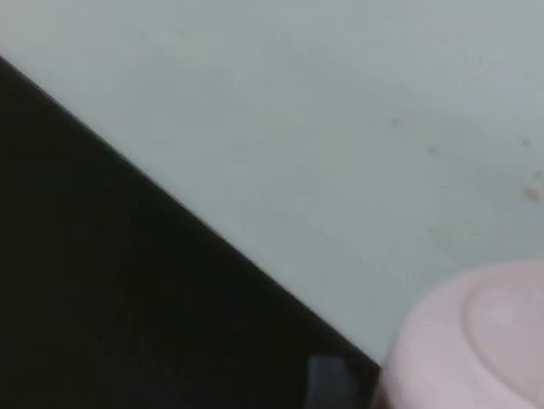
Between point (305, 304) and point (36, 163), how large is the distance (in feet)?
0.50

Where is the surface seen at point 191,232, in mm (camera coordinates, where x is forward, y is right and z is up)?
(424, -38, -13)

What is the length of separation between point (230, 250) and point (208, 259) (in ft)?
0.04

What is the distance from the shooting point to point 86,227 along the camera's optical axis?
1.379 ft

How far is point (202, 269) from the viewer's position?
409 mm

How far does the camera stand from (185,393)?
1.204 ft

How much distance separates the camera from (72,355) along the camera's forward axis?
371 millimetres

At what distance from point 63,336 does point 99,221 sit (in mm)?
65

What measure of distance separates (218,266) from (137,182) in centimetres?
6.4

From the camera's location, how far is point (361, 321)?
1.213 ft

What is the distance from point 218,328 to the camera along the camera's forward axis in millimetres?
389

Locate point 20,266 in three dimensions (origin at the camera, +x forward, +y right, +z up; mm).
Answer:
(400, -112, -28)

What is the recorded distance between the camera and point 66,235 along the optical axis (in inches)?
16.38

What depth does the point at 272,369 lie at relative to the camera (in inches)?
14.90

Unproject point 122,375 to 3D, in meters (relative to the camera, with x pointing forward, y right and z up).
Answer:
(0.368, -0.061, -0.069)

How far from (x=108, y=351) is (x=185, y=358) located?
0.104ft

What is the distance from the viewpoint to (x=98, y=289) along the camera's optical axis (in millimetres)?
398
